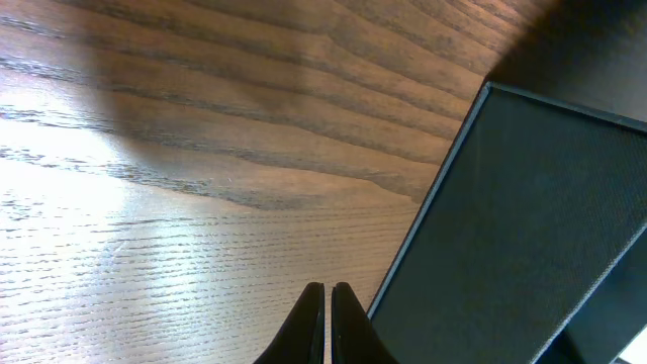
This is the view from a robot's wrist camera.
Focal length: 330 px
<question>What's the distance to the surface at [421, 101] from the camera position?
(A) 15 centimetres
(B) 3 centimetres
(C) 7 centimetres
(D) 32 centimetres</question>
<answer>A</answer>
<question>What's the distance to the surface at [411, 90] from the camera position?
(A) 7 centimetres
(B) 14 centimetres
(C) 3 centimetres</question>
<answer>B</answer>
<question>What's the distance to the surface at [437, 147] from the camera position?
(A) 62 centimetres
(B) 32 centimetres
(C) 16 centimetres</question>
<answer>C</answer>
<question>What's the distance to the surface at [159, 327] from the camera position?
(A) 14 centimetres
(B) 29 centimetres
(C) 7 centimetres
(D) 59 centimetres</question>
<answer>A</answer>
